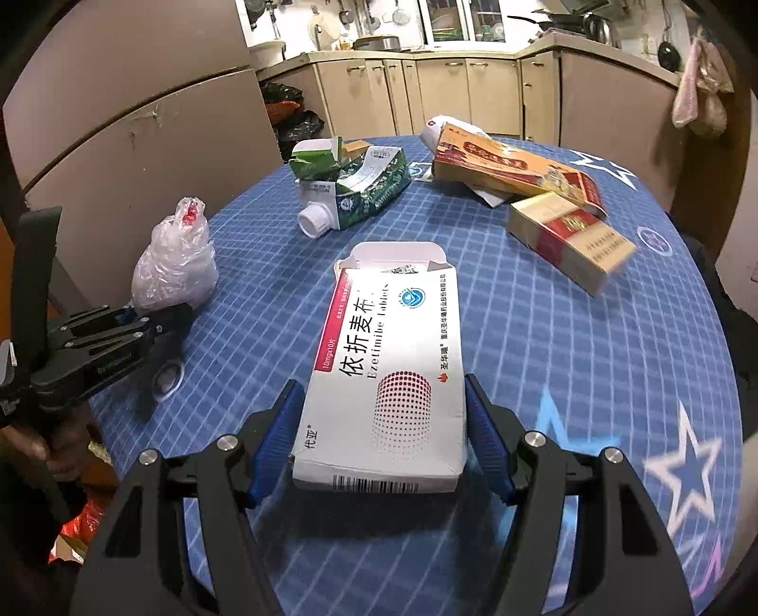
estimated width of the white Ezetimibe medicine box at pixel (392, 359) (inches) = 2.4
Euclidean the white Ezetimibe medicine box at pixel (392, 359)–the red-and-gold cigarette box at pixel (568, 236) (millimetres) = 139
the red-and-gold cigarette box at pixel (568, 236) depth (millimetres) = 154
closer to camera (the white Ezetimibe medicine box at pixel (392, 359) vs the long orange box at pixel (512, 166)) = white Ezetimibe medicine box
